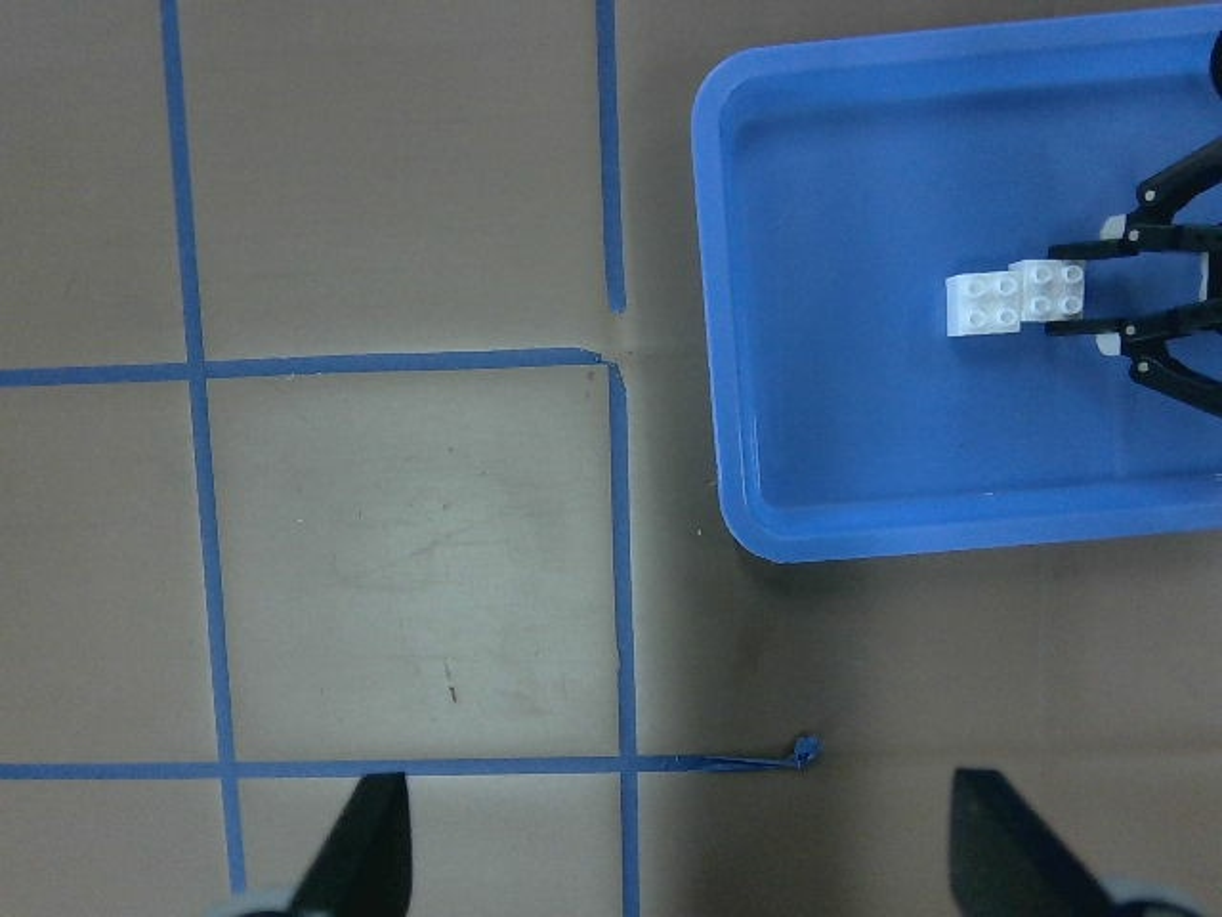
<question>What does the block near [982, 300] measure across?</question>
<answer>0.037 m.</answer>
